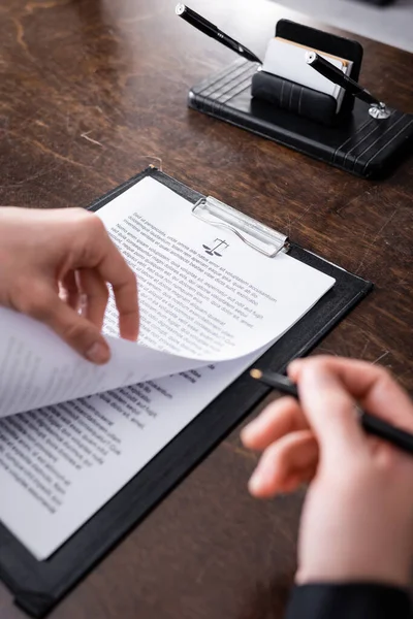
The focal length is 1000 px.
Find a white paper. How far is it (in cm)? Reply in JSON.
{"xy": [299, 69], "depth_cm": 106.8}
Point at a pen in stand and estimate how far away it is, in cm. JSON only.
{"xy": [347, 84], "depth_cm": 103.7}
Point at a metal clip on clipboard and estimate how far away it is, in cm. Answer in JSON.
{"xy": [241, 226], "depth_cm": 97.0}
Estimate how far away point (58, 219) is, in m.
0.841
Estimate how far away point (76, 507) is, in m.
0.770
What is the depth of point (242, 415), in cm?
82.5
